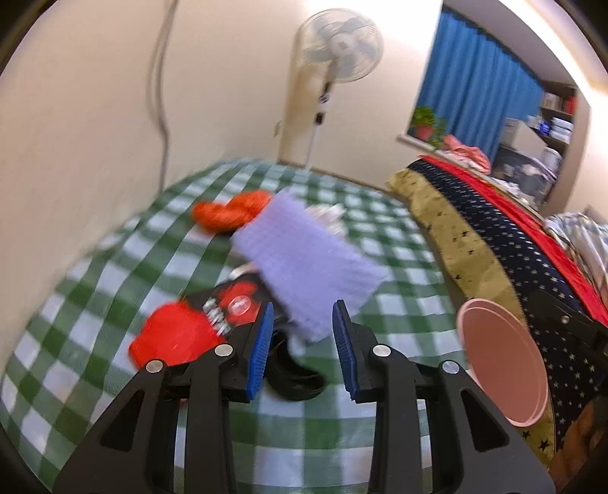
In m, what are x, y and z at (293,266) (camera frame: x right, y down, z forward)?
(-0.010, 0.017, 0.214)

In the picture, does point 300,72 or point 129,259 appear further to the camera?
point 300,72

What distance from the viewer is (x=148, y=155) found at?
0.269 meters

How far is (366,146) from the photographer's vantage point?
1.410m

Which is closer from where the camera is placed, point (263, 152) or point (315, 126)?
point (263, 152)

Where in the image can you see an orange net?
(227, 212)

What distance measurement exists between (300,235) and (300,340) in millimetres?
96

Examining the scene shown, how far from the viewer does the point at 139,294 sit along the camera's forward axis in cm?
17.3

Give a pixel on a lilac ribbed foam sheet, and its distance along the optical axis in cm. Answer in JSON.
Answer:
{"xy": [307, 258], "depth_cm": 21.2}

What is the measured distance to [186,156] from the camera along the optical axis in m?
0.382

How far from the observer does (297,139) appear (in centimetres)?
142.5

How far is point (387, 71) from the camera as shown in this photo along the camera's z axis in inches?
43.10

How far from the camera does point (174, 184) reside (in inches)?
13.63

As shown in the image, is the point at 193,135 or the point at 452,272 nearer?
the point at 193,135

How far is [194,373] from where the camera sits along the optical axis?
6.1cm

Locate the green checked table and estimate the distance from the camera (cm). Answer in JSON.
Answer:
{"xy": [380, 243], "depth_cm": 36.2}

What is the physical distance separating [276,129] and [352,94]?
55.1 centimetres

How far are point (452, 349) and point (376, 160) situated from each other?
1477 millimetres

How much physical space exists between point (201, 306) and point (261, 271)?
0.220ft

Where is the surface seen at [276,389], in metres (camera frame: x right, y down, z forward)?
(-0.021, 0.105, 0.152)
